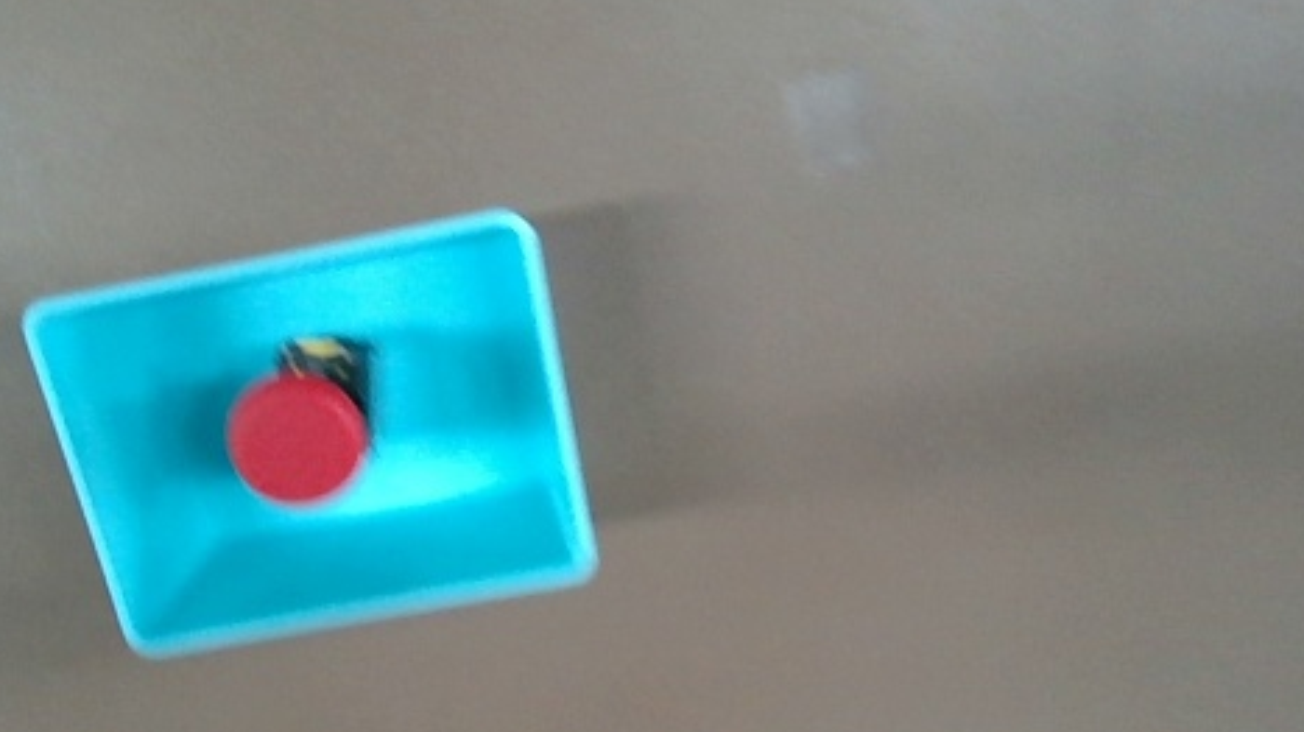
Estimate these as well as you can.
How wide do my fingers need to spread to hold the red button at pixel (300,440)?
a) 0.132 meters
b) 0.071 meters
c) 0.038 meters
c)
